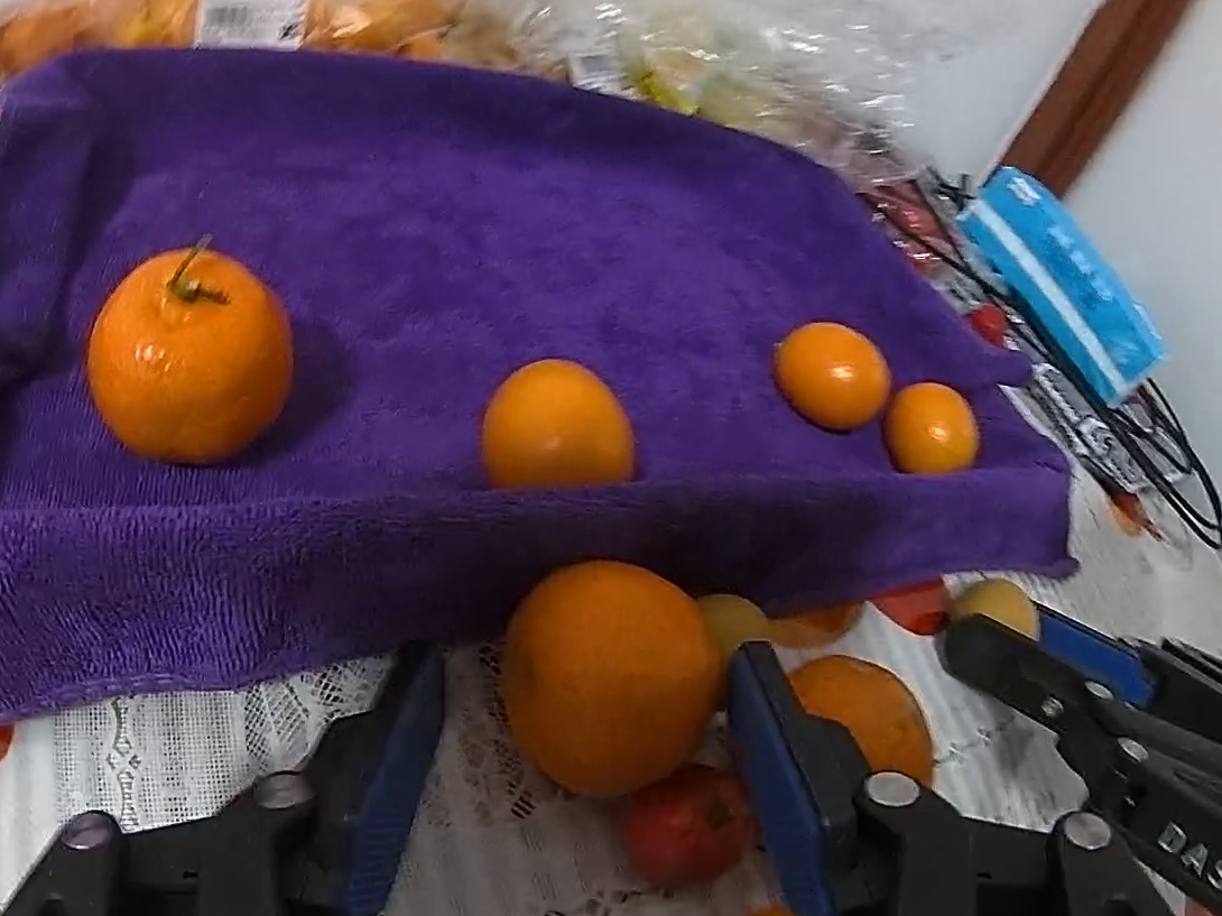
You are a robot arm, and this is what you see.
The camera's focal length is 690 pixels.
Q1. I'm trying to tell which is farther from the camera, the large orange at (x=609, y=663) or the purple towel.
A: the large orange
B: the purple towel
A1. B

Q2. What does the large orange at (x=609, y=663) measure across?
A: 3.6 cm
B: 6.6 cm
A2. A

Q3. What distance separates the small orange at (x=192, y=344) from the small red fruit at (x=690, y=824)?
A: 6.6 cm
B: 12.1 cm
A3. B

